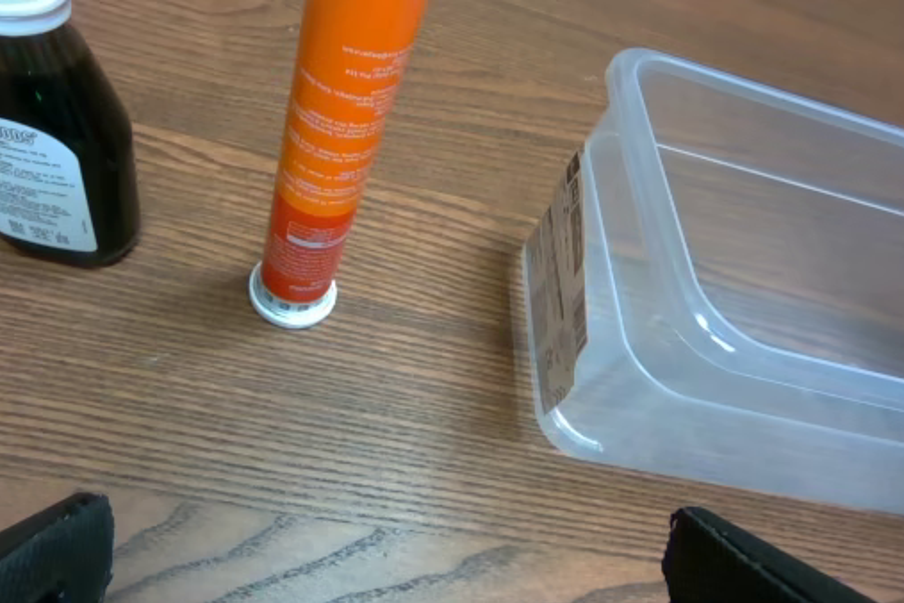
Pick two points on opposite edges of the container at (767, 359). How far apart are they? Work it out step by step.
Real span ≈ 15.3 cm
Edge pixels: (732, 484), (800, 99)
Span in the image = √((800 − 732)² + (484 − 99)²) = 391 px
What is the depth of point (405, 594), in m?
0.19
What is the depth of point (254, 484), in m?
0.19
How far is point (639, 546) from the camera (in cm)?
21.7
